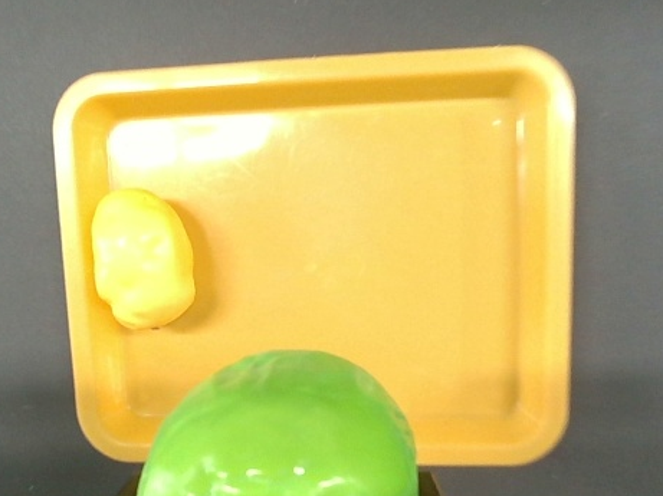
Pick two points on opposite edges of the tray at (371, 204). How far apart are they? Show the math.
Physical size: about 32.5 cm
Edges: (64, 265), (570, 253)
Size in pixels = sqrt((570 - 64)^2 + (265 - 253)^2) = 506 px
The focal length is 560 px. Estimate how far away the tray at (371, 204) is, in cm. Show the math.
Distance = focal length * physical size / size in pixels = 560 * 32.5 / 506 = 36.0 cm
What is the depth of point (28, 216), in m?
0.40
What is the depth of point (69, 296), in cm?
36.4
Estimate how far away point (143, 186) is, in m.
0.39
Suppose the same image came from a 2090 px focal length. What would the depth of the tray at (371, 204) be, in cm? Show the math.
Distance = focal length * physical size / size in pixels = 2090 * 32.5 / 506 = 134.2 cm
